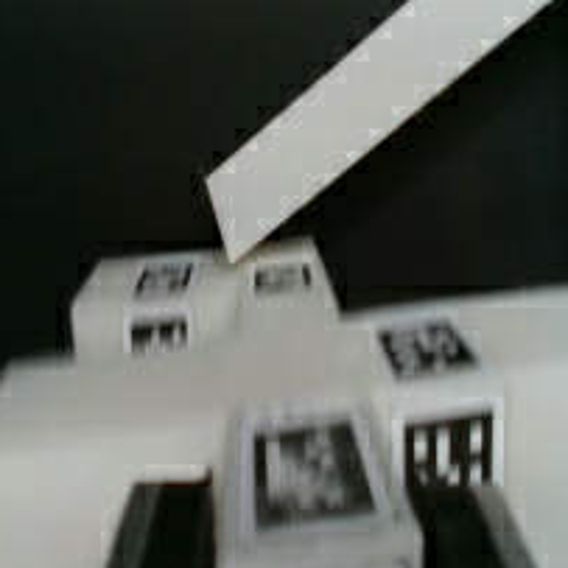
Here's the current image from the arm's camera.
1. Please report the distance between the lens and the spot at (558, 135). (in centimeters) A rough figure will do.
18 cm.
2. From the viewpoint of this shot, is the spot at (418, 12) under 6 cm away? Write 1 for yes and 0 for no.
0
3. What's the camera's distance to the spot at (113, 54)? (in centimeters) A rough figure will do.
19 cm.
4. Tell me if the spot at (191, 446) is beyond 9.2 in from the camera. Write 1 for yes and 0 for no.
0
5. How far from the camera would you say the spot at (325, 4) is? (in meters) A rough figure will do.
0.18 m.
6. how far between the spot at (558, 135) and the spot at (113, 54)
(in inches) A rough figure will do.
7 in.
